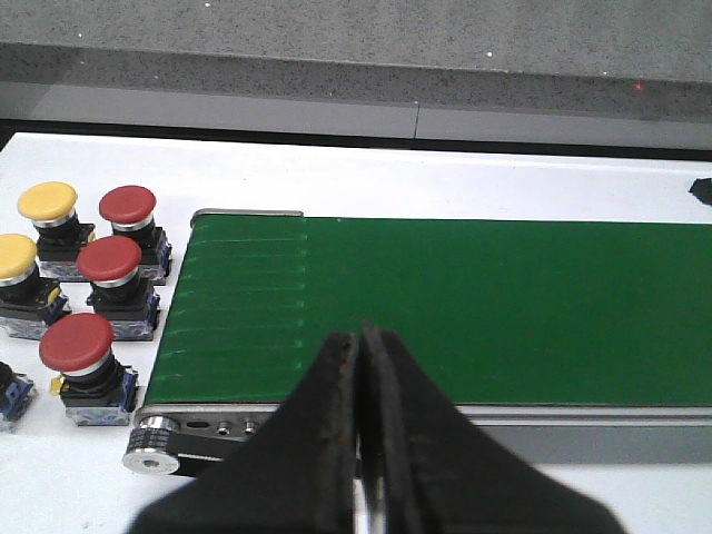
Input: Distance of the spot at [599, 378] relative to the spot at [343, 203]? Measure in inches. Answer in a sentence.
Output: A straight line from the spot at [343, 203] to the spot at [599, 378] would be 10.9 inches long.
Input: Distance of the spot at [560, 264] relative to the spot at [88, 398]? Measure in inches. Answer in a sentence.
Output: A straight line from the spot at [88, 398] to the spot at [560, 264] would be 12.3 inches long.
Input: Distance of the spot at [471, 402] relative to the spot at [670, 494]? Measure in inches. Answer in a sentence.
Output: A straight line from the spot at [670, 494] to the spot at [471, 402] would be 5.8 inches long.
